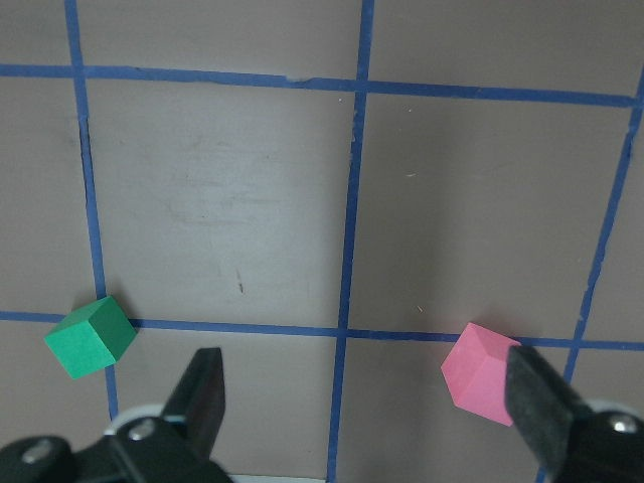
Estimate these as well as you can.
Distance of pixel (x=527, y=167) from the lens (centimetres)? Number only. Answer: 42.0
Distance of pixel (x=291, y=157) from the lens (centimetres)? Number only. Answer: 41.7
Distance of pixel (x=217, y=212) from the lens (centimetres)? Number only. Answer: 43.3
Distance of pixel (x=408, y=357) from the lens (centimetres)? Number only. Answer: 48.3
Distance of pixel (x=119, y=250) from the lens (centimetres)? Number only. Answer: 44.6
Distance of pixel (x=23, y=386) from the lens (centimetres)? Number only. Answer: 49.6
